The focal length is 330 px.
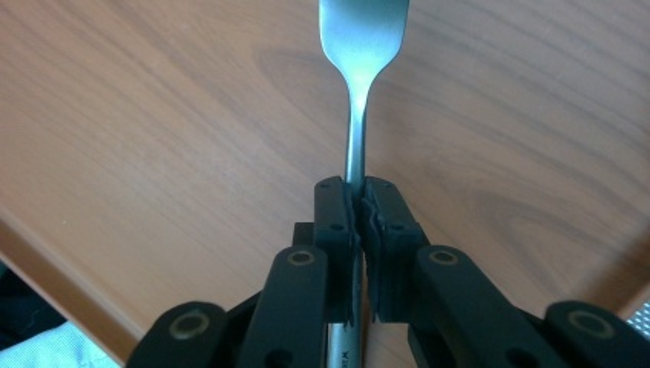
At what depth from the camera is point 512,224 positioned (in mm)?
115

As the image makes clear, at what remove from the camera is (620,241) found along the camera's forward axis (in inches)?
4.19

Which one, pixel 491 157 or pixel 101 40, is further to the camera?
pixel 101 40

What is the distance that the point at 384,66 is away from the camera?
89mm

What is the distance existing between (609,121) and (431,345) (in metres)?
0.094

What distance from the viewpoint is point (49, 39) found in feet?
0.516

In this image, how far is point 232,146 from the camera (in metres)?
0.139

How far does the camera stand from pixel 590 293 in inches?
4.34

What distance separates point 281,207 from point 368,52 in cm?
7.2

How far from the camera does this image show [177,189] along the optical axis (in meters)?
0.148

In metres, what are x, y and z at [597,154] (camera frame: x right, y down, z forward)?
(0.088, -0.010, 0.106)

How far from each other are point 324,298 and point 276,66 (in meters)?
0.100

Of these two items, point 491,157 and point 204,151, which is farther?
point 204,151

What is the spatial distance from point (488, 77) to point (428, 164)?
0.115 feet

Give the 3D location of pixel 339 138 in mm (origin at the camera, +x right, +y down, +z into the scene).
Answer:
(6, -17, 127)

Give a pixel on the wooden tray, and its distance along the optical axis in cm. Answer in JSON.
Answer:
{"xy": [154, 115], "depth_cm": 14.7}

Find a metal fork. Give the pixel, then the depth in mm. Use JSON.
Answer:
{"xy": [361, 46], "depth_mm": 87}

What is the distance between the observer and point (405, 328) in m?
0.126

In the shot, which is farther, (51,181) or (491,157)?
(51,181)
